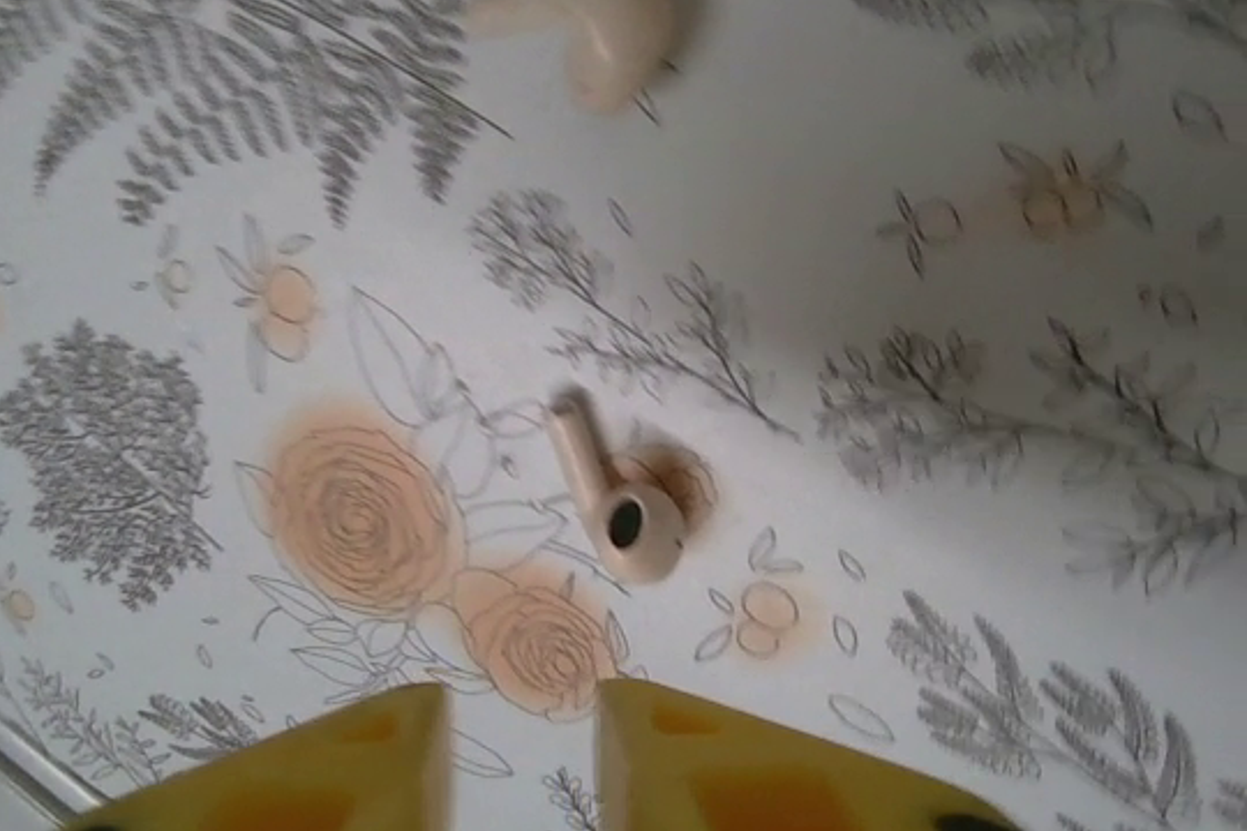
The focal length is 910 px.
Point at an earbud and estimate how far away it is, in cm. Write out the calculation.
Position in the image: (633, 522)
Endpoints: (552, 441), (670, 567)
Size in the image = sqrt((670 - 552)^2 + (567 - 441)^2) = 173 px
Actual size: about 2.7 cm
Distance from the camera = focal length * actual size / size in the image = 910 * 2.7 / 173 = 14.2 cm
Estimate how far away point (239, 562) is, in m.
0.183
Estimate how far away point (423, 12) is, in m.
0.139
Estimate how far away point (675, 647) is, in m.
0.153
